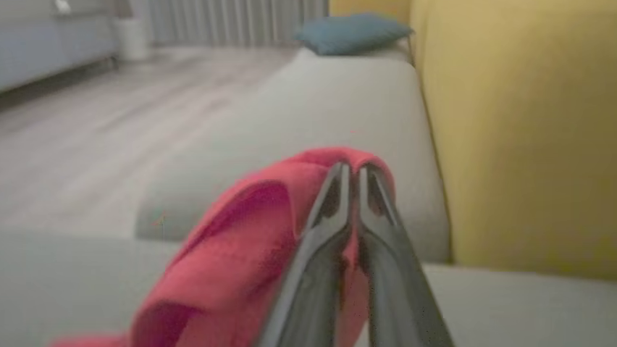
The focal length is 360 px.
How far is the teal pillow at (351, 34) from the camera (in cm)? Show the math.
Real size ~ 53.3 cm
Endpoints: (298, 40), (409, 28)
Size in the image = sqrt((409 - 298)**2 + (40 - 28)**2) = 112 px
Depth = focal length * real size / size in the image = 360 * 53.3 / 112 = 171.3 cm
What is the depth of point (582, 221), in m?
0.47
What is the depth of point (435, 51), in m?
1.07
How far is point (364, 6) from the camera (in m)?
2.68
